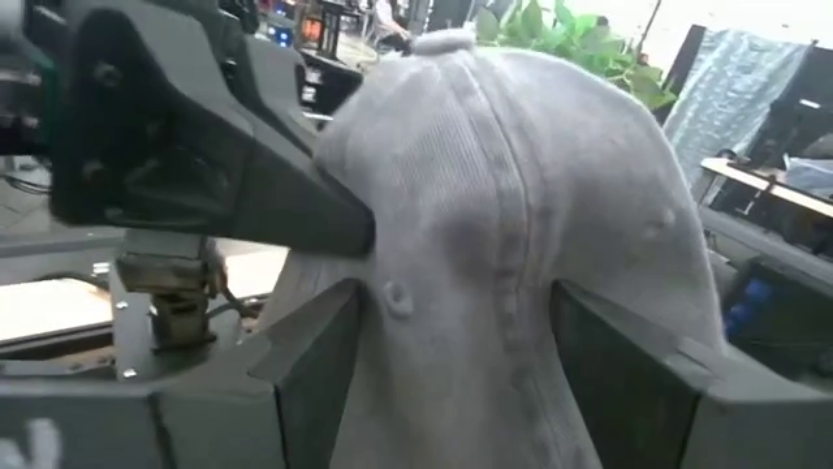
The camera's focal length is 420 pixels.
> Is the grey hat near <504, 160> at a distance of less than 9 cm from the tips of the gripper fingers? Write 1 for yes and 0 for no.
1
